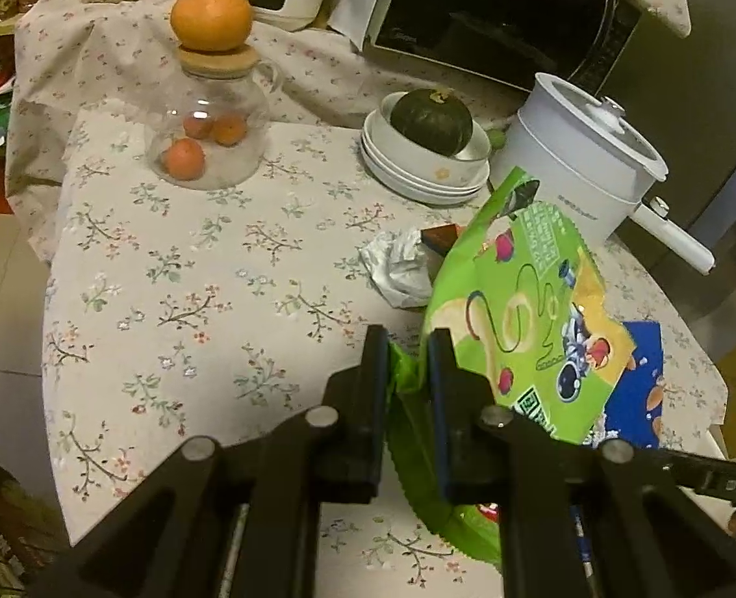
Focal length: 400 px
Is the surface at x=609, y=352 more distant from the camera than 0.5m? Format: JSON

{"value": false}

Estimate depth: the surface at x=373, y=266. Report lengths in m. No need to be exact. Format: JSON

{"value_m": 0.37}

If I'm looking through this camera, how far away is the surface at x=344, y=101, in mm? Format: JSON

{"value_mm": 532}

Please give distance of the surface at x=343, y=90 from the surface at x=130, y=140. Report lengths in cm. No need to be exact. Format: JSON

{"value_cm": 31}

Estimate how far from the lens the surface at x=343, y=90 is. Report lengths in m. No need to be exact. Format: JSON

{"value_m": 0.52}

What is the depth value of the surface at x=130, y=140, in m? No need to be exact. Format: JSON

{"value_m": 0.37}

